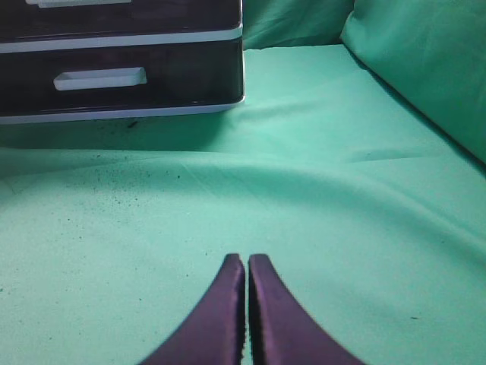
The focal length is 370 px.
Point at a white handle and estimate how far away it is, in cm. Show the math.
Pixel: (117, 77)
Opposite edges: (54, 82), (145, 76)
Size in the image = sqrt((145 - 54)^2 + (82 - 76)^2) = 91 px
Physical size ≈ 9.8 cm
Distance from the camera = focal length * physical size / size in the image = 370 * 9.8 / 91 = 39.8 cm
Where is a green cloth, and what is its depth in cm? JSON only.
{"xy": [324, 176], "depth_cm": 35.7}
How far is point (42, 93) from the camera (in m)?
0.43
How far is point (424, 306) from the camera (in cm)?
25.7
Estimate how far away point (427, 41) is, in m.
0.41
